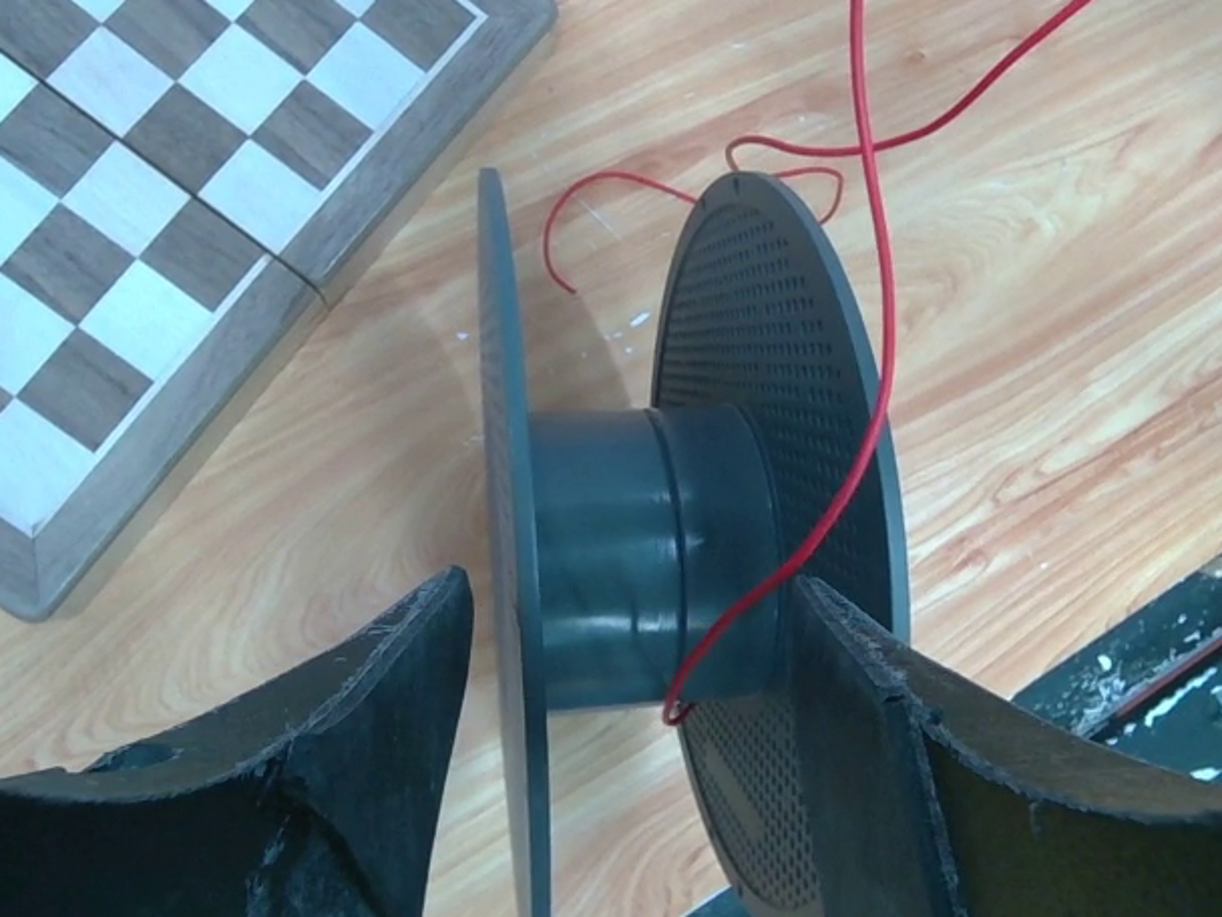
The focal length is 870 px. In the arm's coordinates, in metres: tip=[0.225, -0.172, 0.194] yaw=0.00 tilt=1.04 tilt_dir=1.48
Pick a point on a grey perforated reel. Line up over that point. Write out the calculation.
Grey perforated reel: pixel (658, 501)
Where the gripper would land: (595, 596)
Offset right in the image ≈ 0.014 m
Offset up in the image ≈ 0.022 m
Image right, in the arm's axes = (cos(yaw), sin(yaw)) = (cos(0.00), sin(0.00)) = (1.000, 0.000)
Image up, in the arm's axes = (-sin(yaw), cos(yaw)) = (0.000, 1.000)
Move = offset right × image right + offset up × image up = 0.014 × (1.000, 0.000) + 0.022 × (0.000, 1.000) = (0.014, 0.022) m
New position = tip + move = (0.225, -0.172) + (0.014, 0.022) = (0.239, -0.150) m
Distance to move = √(0.014² + 0.022²) = 0.026 m
Lined up before moving (within 0.02 m)? 0.026 ≥ 0.02, so no
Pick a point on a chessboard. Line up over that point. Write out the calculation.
Chessboard: pixel (89, 181)
Where the gripper would land: (595, 596)
Offset right in the image ≈ -0.162 m
Offset up in the image ≈ 0.138 m
Image right, in the arm's axes = (cos(yaw), sin(yaw)) = (cos(0.00), sin(0.00)) = (1.000, 0.000)
Image up, in the arm's axes = (-sin(yaw), cos(yaw)) = (0.000, 1.000)
Move = offset right × image right + offset up × image up = -0.162 × (1.000, 0.000) + 0.138 × (0.000, 1.000) = (-0.162, 0.138) m
New position = tip + move = (0.225, -0.172) + (-0.162, 0.138) = (0.063, -0.034) m
Distance to move = √((-0.162)² + 0.138²) = 0.213 m
Lined up before moving (within 0.02 m)? 0.213 ≥ 0.02, so no
